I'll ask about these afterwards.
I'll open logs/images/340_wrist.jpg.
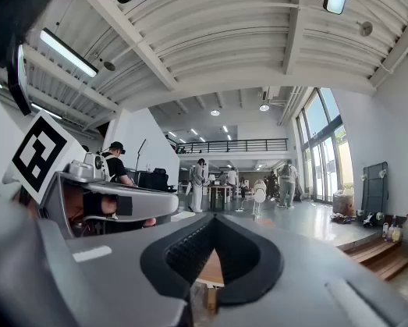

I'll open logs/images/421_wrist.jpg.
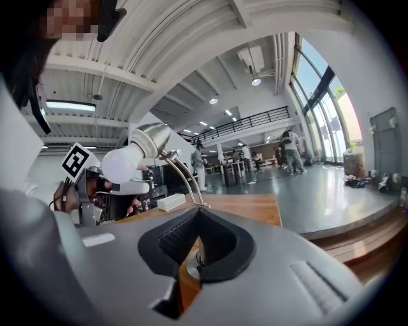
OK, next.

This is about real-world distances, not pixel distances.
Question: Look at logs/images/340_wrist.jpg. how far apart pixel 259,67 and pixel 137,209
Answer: 7.0 ft

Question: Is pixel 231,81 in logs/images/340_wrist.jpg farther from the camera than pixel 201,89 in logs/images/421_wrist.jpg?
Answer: no

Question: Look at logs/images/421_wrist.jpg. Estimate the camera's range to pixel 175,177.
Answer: 10.8 ft

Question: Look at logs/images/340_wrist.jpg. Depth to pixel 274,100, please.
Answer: 16.6 ft

